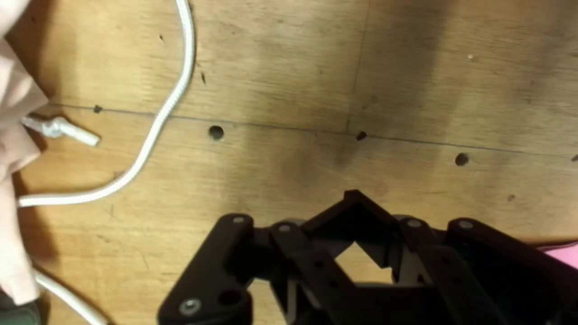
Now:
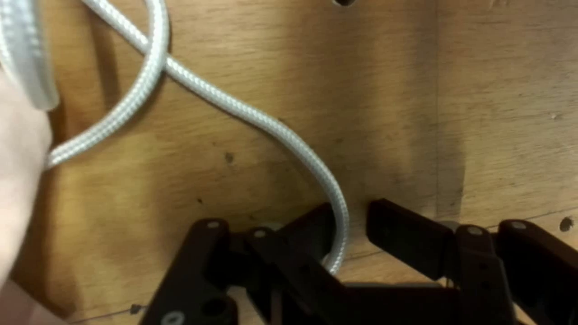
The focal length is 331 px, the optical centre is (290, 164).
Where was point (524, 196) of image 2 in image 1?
[428, 121]
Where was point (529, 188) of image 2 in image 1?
[435, 116]
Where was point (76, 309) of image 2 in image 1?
[58, 94]
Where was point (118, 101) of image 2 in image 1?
out of view
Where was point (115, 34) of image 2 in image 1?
out of view
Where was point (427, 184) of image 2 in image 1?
[346, 83]
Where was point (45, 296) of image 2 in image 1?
[38, 76]
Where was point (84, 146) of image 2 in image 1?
out of view
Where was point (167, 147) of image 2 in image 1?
out of view
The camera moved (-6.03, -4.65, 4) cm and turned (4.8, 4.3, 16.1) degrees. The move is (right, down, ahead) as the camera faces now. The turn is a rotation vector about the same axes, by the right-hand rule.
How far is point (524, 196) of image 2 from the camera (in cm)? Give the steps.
Match in image 1: (428, 121)
Lens distortion: small
Corrected for the turn = (428, 121) rotated by (-4.8, -4.3, -16.1) degrees = (386, 118)
Parallax in x = 386 - 524 = -138 px
Pixels from centre = 386 - 290 = 96 px
Depth = (focal length * move right - pixels from centre * move ahead) / parallax = (331 * (-6.03) - 96 * 4) / (-138) = (-1995.93 - 384) / (-138) = -2379.93 / (-138) = 17.2 cm
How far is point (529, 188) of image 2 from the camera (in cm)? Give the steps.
Match in image 1: (435, 116)
Lens distortion: small
Corrected for the turn = (435, 116) rotated by (-4.8, -4.3, -16.1) degrees = (391, 111)
Parallax in x = 391 - 529 = -138 px
Pixels from centre = 391 - 290 = 101 px
Depth = (focal length * move right - pixels from centre * move ahead) / parallax = (331 * (-6.03) - 101 * 4) / (-138) = (-1995.93 - 404) / (-138) = -2399.93 / (-138) = 17.4 cm
